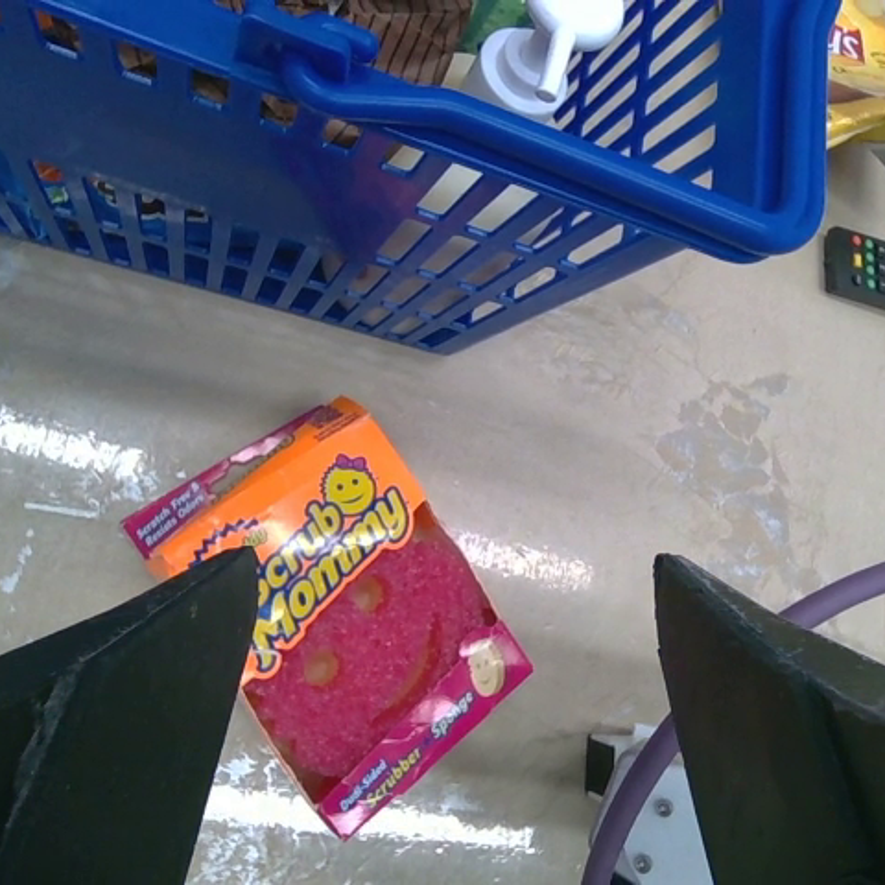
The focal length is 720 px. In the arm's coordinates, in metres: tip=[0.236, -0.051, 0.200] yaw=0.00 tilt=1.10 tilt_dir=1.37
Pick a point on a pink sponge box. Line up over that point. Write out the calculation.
Pink sponge box: at (380, 655)
Going straight down, the gripper lands at: (328, 588)
Offset right in the image ≈ 0.022 m
Offset up in the image ≈ -0.026 m
Image right, in the arm's axes = (cos(yaw), sin(yaw)) = (cos(0.00), sin(0.00)) = (1.000, 0.000)
Image up, in the arm's axes = (-sin(yaw), cos(yaw)) = (0.000, 1.000)
Move = offset right · image right + offset up · image up = 0.022 · (1.000, 0.000) + (-0.026) · (0.000, 1.000) = (0.022, -0.026) m
Target = tip + move = (0.236, -0.051) + (0.022, -0.026) = (0.258, -0.077) m
Length of the move = √(0.022² + (-0.026)²) = 0.034 m
Lined up to begin with (within 0.02 m)? 0.034 ≥ 0.02, so no
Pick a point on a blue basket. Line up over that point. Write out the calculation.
Blue basket: at (146, 137)
Going straight down, the gripper lands at: (328, 588)
Offset right in the image ≈ -0.073 m
Offset up in the image ≈ 0.119 m
Image right, in the arm's axes = (cos(yaw), sin(yaw)) = (cos(0.00), sin(0.00)) = (1.000, 0.000)
Image up, in the arm's axes = (-sin(yaw), cos(yaw)) = (0.000, 1.000)
Move = offset right · image right + offset up · image up = -0.073 · (1.000, 0.000) + 0.119 · (0.000, 1.000) = (-0.073, 0.119) m
Target = tip + move = (0.236, -0.051) + (-0.073, 0.119) = (0.163, 0.068) m
Length of the move = √((-0.073)² + 0.119²) = 0.140 m
Lined up to begin with (within 0.02 m)? 0.140 ≥ 0.02, so no
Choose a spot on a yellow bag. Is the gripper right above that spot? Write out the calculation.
Yellow bag: at (876, 109)
Going straight down, the gripper lands at: (328, 588)
Offset right in the image ≈ 0.288 m
Offset up in the image ≈ 0.272 m
Image right, in the arm's axes = (cos(yaw), sin(yaw)) = (cos(0.00), sin(0.00)) = (1.000, 0.000)
Image up, in the arm's axes = (-sin(yaw), cos(yaw)) = (0.000, 1.000)
Move = offset right · image right + offset up · image up = 0.288 · (1.000, 0.000) + 0.272 · (0.000, 1.000) = (0.288, 0.272) m
Target = tip + move = (0.236, -0.051) + (0.288, 0.272) = (0.524, 0.221) m
Length of the move = √(0.288² + 0.272²) = 0.396 m
Lined up (within 0.02 m)? 0.396 ≥ 0.02, so no
